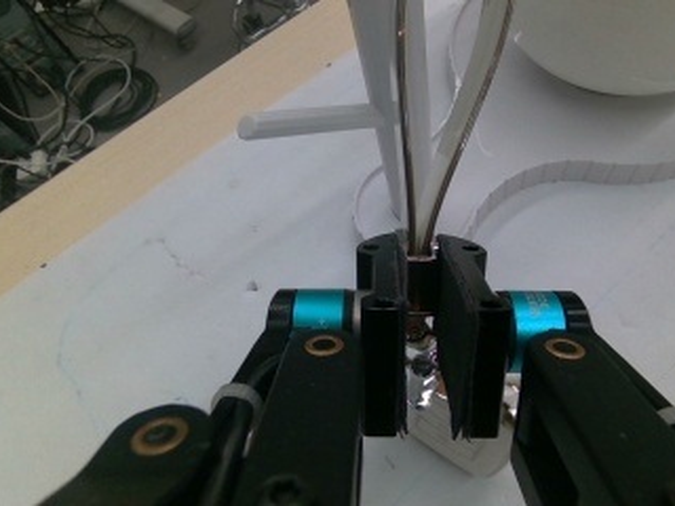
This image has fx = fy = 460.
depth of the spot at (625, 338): 18.0 centimeters
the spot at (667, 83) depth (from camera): 18.4 centimeters
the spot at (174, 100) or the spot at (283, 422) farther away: the spot at (174, 100)
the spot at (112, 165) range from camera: 30.5 centimeters
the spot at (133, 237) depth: 25.5 centimeters
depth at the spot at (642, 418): 5.3 centimeters
